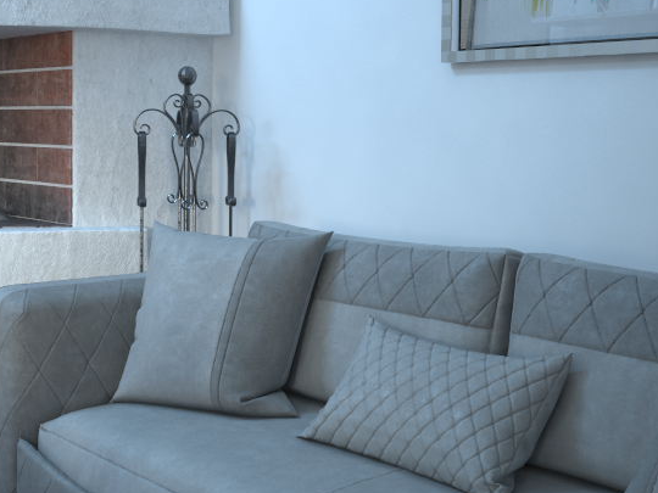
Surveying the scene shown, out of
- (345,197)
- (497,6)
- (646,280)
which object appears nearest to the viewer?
(646,280)

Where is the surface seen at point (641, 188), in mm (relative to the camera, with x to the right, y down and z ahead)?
(799, -151, 2788)

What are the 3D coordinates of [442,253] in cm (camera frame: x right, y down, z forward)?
(26, 2, 250)

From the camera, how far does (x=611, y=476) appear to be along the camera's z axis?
2083mm

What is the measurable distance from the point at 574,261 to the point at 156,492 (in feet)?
3.29

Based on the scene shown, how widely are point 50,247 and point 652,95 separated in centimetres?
211

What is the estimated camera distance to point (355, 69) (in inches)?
140

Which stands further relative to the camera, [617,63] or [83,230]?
[83,230]

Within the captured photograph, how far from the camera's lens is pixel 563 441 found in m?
2.16

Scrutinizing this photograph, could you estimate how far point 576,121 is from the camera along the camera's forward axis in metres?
2.92

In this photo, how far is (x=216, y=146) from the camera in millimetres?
4150

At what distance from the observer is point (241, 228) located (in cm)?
406

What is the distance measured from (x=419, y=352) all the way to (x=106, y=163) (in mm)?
1987

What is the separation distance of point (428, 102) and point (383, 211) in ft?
1.30

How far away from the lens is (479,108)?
316cm

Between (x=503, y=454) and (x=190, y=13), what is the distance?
7.67 feet

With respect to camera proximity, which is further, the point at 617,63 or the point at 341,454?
the point at 617,63

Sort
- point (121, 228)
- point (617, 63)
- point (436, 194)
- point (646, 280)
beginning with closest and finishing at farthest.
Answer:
point (646, 280) → point (617, 63) → point (436, 194) → point (121, 228)

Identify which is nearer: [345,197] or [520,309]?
[520,309]

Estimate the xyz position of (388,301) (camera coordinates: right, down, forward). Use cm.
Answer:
(14, 13, 255)

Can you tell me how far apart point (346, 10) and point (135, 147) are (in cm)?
98

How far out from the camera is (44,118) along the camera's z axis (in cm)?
401

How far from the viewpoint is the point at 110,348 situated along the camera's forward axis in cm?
282
